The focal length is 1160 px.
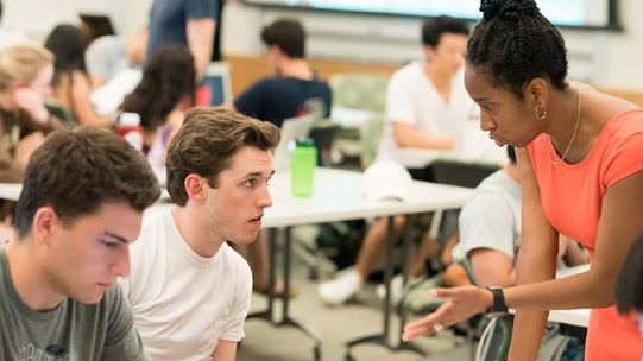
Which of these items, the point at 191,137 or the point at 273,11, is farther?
the point at 273,11

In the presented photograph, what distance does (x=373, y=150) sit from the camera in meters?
7.33

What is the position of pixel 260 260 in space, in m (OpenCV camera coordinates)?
(-0.32, 0.42, 6.04)

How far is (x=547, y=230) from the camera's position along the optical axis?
2559mm

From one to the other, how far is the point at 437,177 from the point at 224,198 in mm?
2705

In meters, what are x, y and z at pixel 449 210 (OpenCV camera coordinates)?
(0.59, 0.14, 5.33)

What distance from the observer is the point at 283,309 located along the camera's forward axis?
5639 millimetres

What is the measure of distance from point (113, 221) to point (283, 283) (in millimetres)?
4337

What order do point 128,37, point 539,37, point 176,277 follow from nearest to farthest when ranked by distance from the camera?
1. point 539,37
2. point 176,277
3. point 128,37

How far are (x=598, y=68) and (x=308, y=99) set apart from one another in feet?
10.2

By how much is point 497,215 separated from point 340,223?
133 inches

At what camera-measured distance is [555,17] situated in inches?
344

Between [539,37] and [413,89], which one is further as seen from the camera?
[413,89]

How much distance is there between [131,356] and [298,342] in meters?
3.42

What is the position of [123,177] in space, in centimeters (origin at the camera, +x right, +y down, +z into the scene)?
(-32, 0, 185)

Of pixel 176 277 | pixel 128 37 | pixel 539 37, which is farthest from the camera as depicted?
pixel 128 37

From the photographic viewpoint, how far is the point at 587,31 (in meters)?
8.57

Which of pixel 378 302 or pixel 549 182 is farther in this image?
pixel 378 302

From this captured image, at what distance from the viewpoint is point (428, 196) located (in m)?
5.02

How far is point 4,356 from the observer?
6.20 ft

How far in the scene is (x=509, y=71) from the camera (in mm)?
2231

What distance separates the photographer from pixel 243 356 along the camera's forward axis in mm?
5277

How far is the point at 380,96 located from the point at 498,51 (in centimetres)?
702
